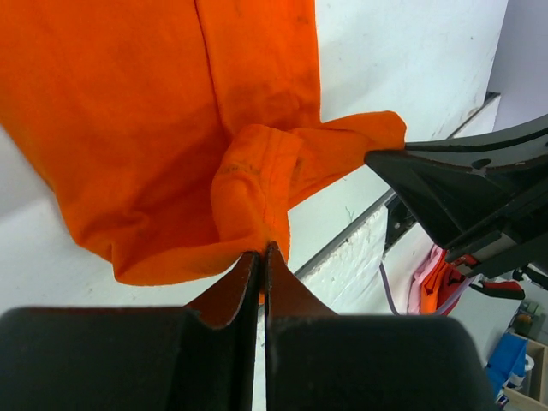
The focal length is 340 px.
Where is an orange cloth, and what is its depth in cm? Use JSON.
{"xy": [164, 115], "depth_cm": 19.2}
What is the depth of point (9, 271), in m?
0.17
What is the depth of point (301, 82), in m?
0.26
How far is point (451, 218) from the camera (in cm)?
20.2
